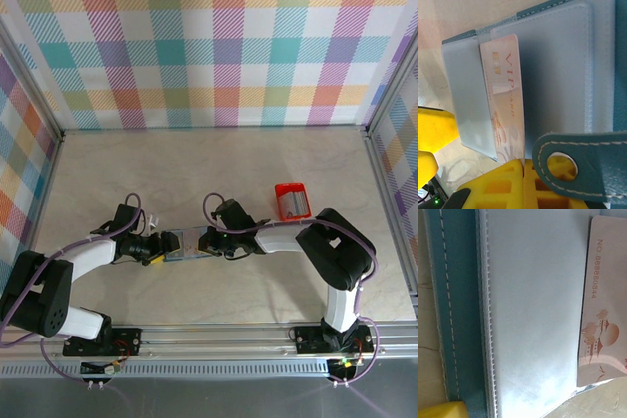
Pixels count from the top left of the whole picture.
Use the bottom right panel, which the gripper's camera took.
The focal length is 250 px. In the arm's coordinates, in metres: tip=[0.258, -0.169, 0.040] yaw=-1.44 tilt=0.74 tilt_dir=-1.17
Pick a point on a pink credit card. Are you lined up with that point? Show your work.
Pink credit card: pixel (624, 294)
Spot straight below the gripper: (529, 397)
Offset right in the image ≈ 0.054 m
Offset up in the image ≈ 0.037 m
Image right, in the arm's axes = (cos(yaw), sin(yaw)) = (cos(-1.44), sin(-1.44)) = (0.130, -0.991)
Image up, in the arm's axes = (-sin(yaw), cos(yaw)) = (0.991, 0.130)
Move = offset right × image right + offset up × image up = 0.054 × (0.130, -0.991) + 0.037 × (0.991, 0.130) = (0.044, -0.049) m
Goal = tip + move = (0.258, -0.169) + (0.044, -0.049) = (0.302, -0.218) m
Length of the move = √(0.044² + (-0.049)²) = 0.066 m
Lined up (within 0.02 m)? 0.066 ≥ 0.02, so no
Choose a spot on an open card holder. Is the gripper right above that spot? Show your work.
Open card holder: pixel (457, 294)
Spot straight below the gripper: (529, 397)
Offset right in the image ≈ -0.024 m
Offset up in the image ≈ 0.046 m
Image right, in the arm's axes = (cos(yaw), sin(yaw)) = (cos(-1.44), sin(-1.44)) = (0.130, -0.991)
Image up, in the arm's axes = (-sin(yaw), cos(yaw)) = (0.991, 0.130)
Move = offset right × image right + offset up × image up = -0.024 × (0.130, -0.991) + 0.046 × (0.991, 0.130) = (0.042, 0.030) m
Goal = tip + move = (0.258, -0.169) + (0.042, 0.030) = (0.300, -0.139) m
Length of the move = √(0.042² + 0.030²) = 0.052 m
Lined up (within 0.02 m)? 0.052 ≥ 0.02, so no
